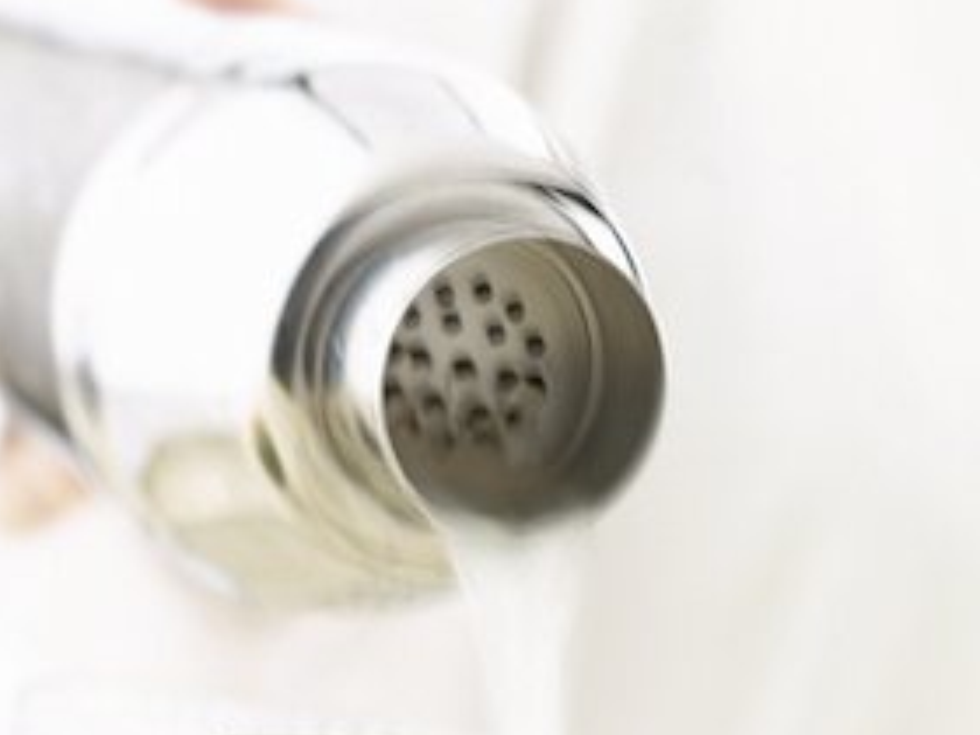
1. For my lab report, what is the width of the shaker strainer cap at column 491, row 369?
It measures about 2.0 in.
